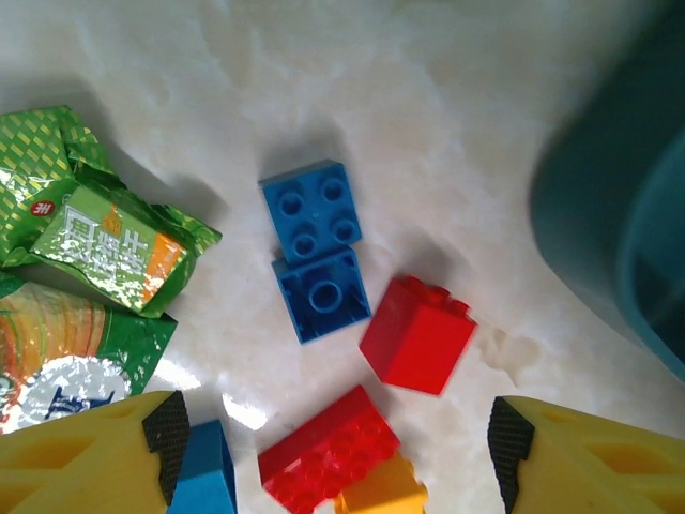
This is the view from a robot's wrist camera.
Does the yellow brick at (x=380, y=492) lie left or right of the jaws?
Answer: Right
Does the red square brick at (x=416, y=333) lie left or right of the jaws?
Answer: Right
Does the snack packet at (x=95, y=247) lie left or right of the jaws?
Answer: Left
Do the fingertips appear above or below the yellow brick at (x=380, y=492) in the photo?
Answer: Above
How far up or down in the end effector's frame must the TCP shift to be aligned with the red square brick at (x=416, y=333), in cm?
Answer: Down 3.2 cm
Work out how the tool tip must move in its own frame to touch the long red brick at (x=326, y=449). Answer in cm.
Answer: Left 0.5 cm, down 9.2 cm, forward 6.7 cm
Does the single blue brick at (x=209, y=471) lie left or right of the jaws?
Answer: Left
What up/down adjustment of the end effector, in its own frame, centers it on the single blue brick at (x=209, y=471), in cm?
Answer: Down 7.8 cm
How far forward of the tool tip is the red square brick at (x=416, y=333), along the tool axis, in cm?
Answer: Approx. 7.5 cm
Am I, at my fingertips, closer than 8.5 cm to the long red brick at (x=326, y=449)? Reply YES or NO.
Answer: NO
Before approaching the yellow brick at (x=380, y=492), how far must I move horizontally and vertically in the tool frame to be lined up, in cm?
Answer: Right 2.1 cm, down 12.1 cm
